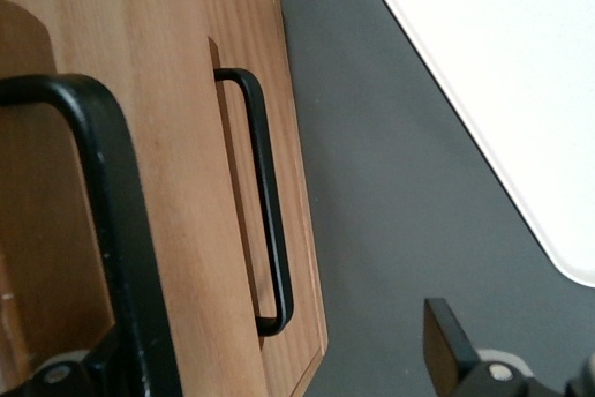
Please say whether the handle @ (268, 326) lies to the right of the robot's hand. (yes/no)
No
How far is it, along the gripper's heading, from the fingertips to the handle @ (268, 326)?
Roughly 119 millimeters
